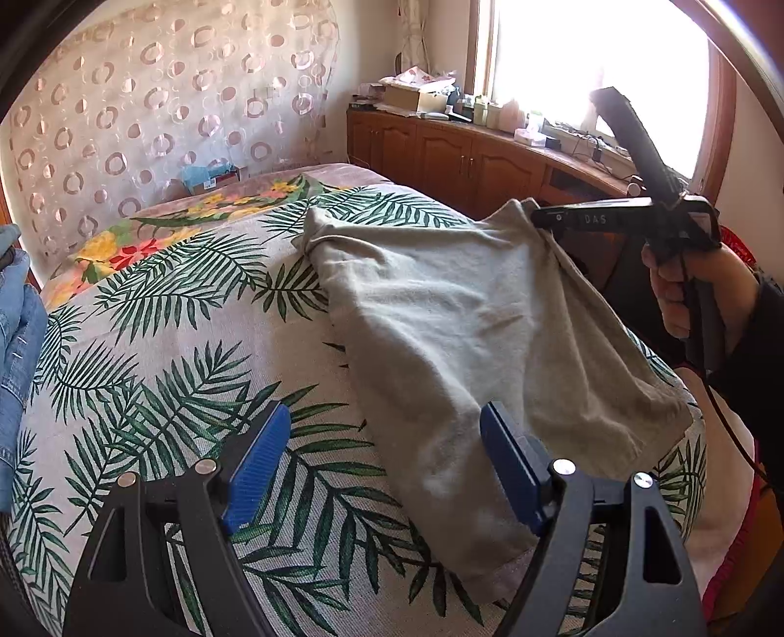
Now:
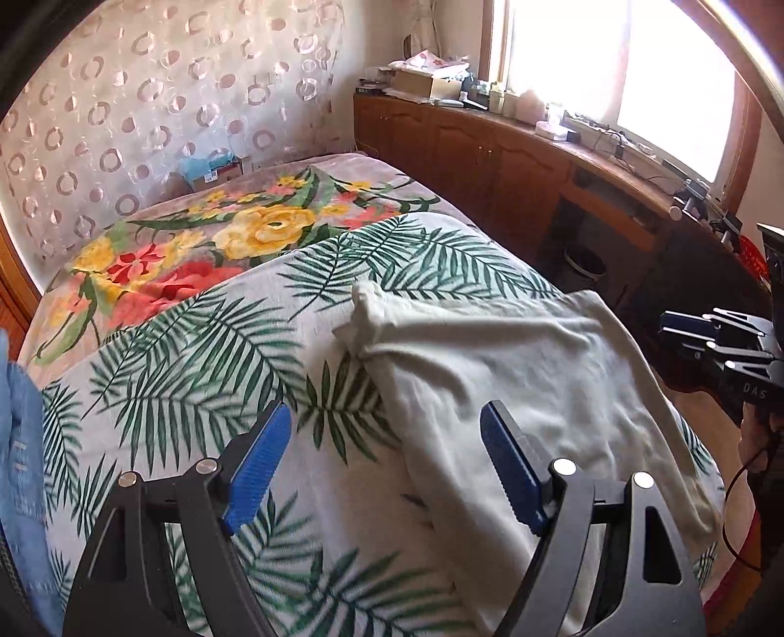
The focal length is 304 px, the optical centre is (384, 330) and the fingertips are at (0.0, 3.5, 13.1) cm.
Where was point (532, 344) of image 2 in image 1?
[456, 246]
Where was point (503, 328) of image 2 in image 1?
[427, 233]
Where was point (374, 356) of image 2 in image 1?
[315, 246]
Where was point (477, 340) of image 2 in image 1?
[406, 241]
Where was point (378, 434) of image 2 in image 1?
[314, 302]
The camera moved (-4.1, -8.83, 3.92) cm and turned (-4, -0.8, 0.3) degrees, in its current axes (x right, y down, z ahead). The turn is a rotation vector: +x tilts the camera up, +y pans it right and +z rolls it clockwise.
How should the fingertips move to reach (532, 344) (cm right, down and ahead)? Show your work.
Match in image 1: (456, 246)
Lens distortion: small
Without the rotation = (456, 246) rotated by (4, 0.8, -0.3) degrees = (462, 222)
Parallax in y = 222 - 344 = -122 px
Pixels from centre = 222 - 330 = -108 px
Depth = (focal length * move down - pixels from centre * move ahead) / parallax = (304 * (-8.83) - (-108) * 3.92) / (-122) = (-2684.32 - (-423.36)) / (-122) = -2260.96 / (-122) = 18.5 cm
Right of the camera ~ 9.8 cm
Down from the camera ~ 0.9 cm
From the fingertips = (right, down, depth) - fingertips = (9.8, 0.9, 18.5) - (0.0, 3.5, 13.1) = (9.8, -2.6, 5.4) cm
Between the fingers? no
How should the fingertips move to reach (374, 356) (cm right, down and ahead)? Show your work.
Match in image 1: (315, 246)
Lens distortion: small
Without the rotation = (315, 246) rotated by (4, 0.8, -0.3) degrees = (317, 223)
Parallax in y = 223 - 356 = -133 px
Pixels from centre = 223 - 330 = -107 px
Depth = (focal length * move down - pixels from centre * move ahead) / parallax = (304 * (-8.83) - (-107) * 3.92) / (-133) = (-2684.32 - (-419.44)) / (-133) = -2264.88 / (-133) = 17.0 cm
Right of the camera = (x - centre x) * depth / focal length = (374 - 384) * 17.0 / 304 = -0.6 cm
Down from the camera = (y - centre y) * depth / focal length = (356 - 330) * 17.0 / 304 = 1.5 cm
From the fingertips = (right, down, depth) - fingertips = (-0.6, 1.5, 17.0) - (0.0, 3.5, 13.1) = (-0.6, -2.0, 3.9) cm
Between the fingers? no
